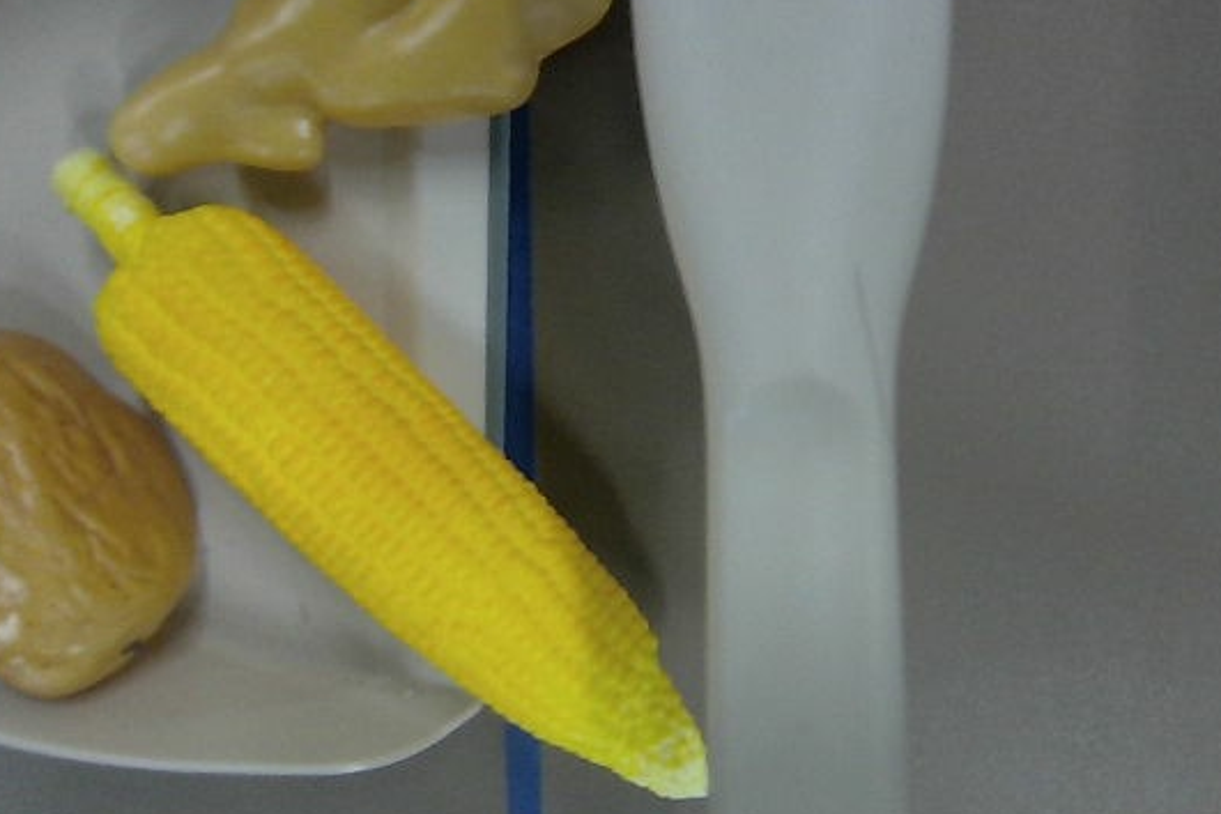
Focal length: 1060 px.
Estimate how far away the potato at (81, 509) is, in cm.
26.6
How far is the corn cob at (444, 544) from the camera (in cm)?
25.9
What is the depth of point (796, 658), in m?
0.110
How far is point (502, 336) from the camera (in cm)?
27.9
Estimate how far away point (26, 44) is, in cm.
27.3
